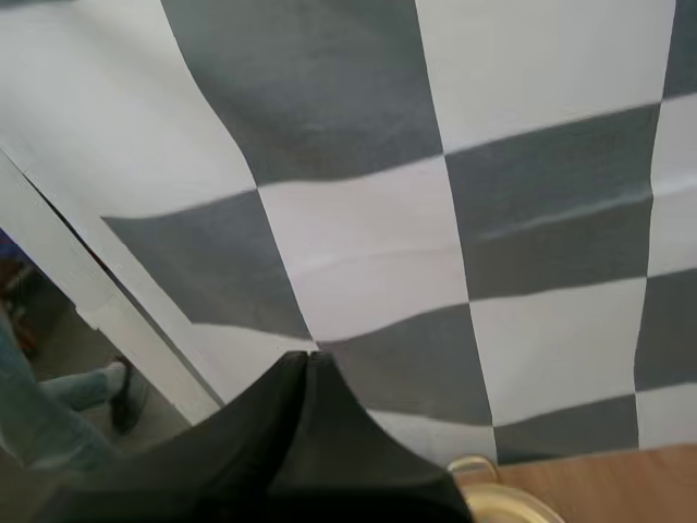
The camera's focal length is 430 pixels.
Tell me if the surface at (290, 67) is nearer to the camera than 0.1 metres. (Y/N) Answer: N.
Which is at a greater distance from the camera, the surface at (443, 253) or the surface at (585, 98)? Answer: The surface at (443, 253).
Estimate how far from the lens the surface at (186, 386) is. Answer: 0.555 metres.
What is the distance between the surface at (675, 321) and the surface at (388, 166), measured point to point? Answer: 0.330 metres.
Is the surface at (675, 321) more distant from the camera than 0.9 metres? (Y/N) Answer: N.
